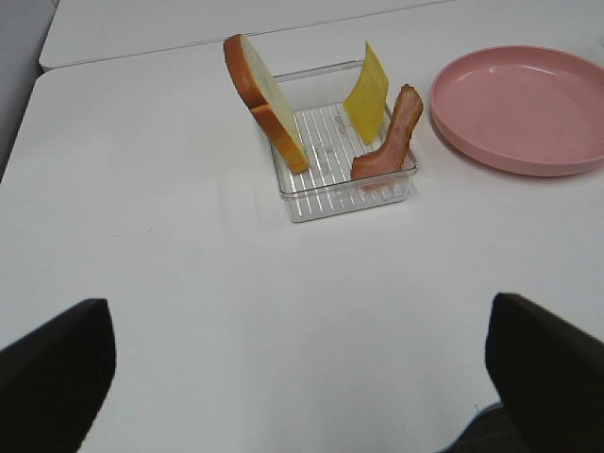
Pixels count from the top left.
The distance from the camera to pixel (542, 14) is 67.2 cm.
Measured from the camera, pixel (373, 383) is 35.6 cm away.
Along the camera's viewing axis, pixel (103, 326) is 11.4 cm out.
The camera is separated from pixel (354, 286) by 41.2 cm.
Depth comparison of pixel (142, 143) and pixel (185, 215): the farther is pixel (142, 143).
